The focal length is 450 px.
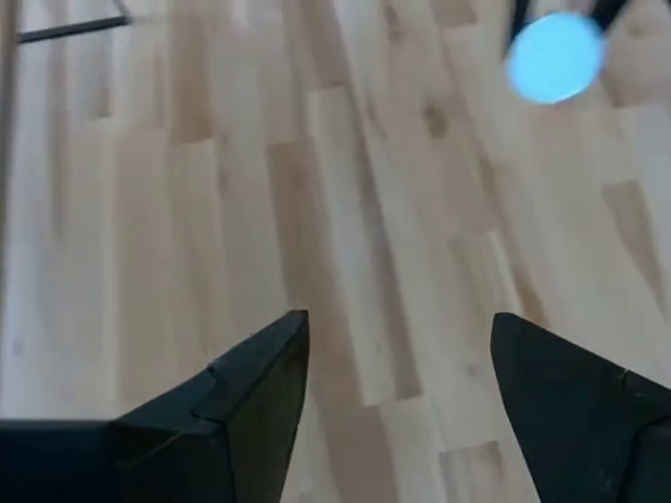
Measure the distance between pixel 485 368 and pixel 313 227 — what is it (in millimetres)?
172

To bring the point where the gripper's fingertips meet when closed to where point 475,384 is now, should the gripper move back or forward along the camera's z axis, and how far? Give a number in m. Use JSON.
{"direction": "forward", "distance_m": 0.210}

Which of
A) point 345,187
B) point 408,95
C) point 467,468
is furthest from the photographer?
point 408,95

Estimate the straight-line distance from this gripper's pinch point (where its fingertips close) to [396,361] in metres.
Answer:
0.230

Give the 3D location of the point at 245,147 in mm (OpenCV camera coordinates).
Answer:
(-78, -91, 404)

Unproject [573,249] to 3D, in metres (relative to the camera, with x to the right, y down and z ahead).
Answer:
(0.188, -0.002, 0.343)

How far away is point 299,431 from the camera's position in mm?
320

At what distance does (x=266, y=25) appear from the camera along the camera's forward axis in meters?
0.449

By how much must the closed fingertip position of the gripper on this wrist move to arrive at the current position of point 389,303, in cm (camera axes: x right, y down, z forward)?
(2.4, 2.0, 23.6)

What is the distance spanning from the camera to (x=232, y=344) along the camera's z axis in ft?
1.135

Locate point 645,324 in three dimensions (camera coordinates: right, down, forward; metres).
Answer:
(0.231, 0.055, 0.319)

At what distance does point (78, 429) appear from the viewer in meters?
0.037

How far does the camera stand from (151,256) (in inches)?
14.87

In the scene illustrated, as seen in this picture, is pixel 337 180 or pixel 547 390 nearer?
pixel 547 390

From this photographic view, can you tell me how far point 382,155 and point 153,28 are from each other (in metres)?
0.271

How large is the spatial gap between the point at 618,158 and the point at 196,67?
1.279 ft

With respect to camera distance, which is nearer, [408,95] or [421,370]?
[421,370]

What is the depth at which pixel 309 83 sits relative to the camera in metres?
0.421

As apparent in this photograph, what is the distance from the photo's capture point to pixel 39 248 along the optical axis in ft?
1.281

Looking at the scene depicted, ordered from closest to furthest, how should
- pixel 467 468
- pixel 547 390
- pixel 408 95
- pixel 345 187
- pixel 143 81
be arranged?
1. pixel 547 390
2. pixel 467 468
3. pixel 345 187
4. pixel 408 95
5. pixel 143 81

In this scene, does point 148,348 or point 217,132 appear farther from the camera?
point 217,132

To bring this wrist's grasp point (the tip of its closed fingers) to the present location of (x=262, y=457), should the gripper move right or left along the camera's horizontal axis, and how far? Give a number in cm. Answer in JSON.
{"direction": "left", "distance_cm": 2.9}

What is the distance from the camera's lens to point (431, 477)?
0.301 metres

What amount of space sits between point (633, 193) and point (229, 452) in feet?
1.311

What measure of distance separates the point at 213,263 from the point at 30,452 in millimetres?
343

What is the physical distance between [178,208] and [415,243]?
0.200 metres

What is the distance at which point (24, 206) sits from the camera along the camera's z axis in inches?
15.99
